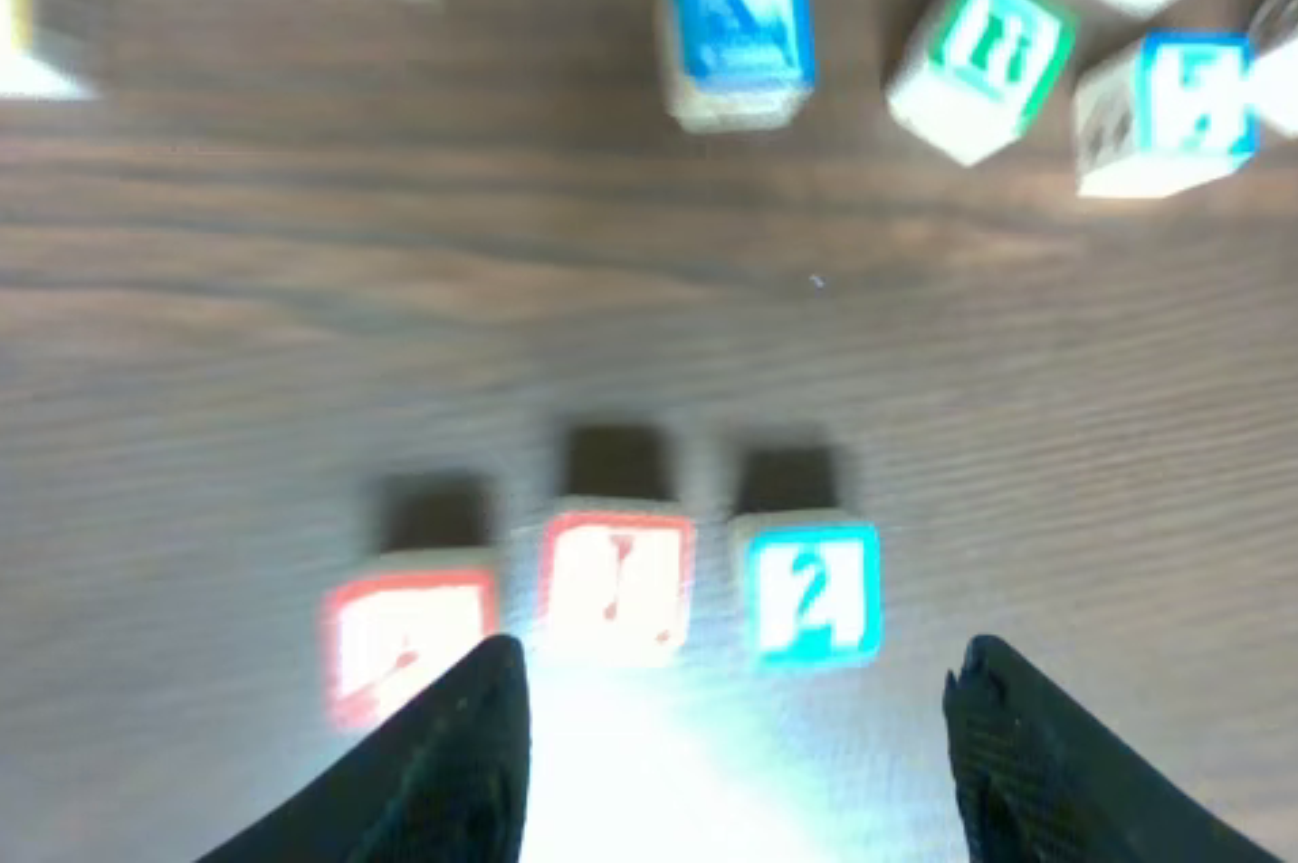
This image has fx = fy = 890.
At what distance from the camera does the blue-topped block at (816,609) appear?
0.200 m
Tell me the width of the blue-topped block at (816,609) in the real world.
0.030 m
